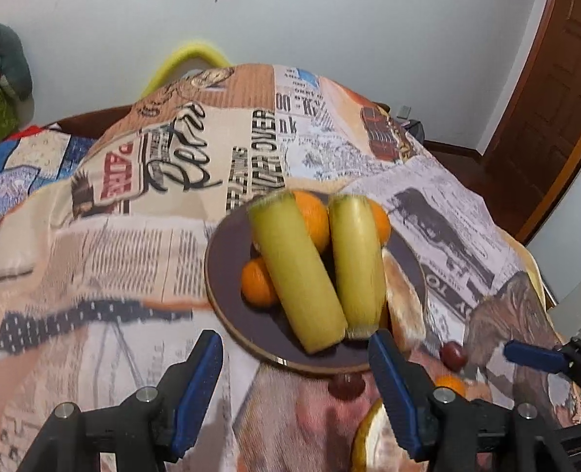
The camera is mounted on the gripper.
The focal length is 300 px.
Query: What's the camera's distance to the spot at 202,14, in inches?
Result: It's 41.9in away.
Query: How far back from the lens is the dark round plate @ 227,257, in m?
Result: Roughly 0.247m from the viewpoint.
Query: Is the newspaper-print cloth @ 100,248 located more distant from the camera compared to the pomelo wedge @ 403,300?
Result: Yes
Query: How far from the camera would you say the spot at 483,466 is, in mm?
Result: Its depth is about 138mm.
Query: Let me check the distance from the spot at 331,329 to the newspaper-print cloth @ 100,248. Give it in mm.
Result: My estimate is 210mm.
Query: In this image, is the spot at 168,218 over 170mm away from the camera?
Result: Yes
